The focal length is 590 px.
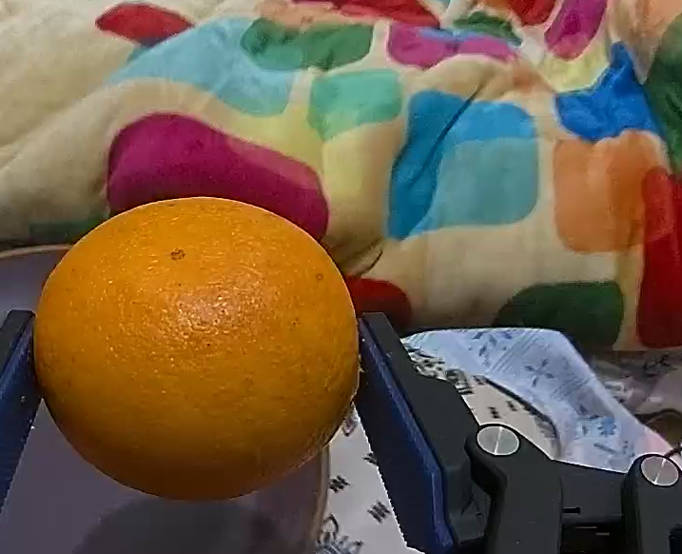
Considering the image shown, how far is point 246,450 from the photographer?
94 mm

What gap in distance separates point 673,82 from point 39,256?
0.56 metres

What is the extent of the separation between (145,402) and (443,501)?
0.156 feet

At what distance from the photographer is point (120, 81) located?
1.285 feet

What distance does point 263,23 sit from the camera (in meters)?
0.55

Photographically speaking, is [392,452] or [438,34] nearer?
[392,452]

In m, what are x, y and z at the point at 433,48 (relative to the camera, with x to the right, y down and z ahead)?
(0.102, -0.225, 0.563)

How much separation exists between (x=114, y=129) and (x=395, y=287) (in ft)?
0.74

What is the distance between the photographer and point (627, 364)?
17.80 inches

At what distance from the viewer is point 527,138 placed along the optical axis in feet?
1.51

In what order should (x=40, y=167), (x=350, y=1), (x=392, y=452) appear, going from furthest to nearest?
(x=350, y=1) → (x=40, y=167) → (x=392, y=452)

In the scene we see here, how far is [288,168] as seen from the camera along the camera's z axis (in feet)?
1.28

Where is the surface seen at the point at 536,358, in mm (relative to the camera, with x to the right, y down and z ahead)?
(131, 56, 372)

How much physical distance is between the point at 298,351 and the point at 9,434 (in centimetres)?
4.9

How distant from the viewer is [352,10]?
0.70m

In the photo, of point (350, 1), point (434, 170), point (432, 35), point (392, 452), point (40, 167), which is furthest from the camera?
point (350, 1)

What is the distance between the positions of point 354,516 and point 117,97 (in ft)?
1.06

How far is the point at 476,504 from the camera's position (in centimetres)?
7.5

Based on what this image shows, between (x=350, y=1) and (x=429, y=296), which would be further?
(x=350, y=1)

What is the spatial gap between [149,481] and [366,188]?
1.120 ft

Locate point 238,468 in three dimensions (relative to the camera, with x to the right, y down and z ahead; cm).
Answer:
(-1.6, 3.3, 9.5)

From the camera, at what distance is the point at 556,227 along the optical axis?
416mm
